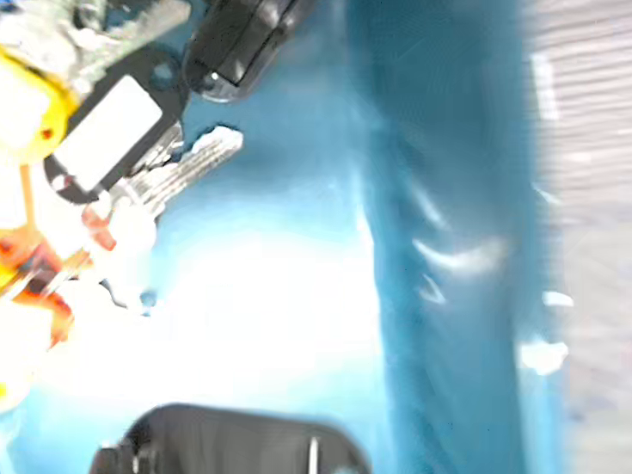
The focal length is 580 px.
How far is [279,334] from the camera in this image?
0.18 m

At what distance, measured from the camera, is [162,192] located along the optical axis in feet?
0.52

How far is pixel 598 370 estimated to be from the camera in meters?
0.20

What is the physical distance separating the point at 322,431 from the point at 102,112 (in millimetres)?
114

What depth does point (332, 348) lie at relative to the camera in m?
0.18

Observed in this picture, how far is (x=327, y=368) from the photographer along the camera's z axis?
0.613 ft

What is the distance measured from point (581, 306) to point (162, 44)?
13.2 cm

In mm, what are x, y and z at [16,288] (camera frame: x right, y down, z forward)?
(-88, 15, 158)

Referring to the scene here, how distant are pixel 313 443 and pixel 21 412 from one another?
93mm

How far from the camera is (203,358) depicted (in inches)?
7.19

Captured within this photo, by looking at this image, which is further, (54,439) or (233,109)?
(54,439)

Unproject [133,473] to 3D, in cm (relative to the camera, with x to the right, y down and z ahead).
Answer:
(-2.8, 3.3, 8.8)

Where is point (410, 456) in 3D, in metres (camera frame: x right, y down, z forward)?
(0.024, 0.058, 0.193)

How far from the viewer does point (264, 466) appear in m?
0.20

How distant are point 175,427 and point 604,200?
13.6cm

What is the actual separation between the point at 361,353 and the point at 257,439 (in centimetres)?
4.2

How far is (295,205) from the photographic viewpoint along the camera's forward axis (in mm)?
168

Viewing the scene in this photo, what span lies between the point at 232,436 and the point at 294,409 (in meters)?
0.02

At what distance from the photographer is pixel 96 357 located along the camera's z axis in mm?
179

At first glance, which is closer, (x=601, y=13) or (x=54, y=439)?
(x=601, y=13)
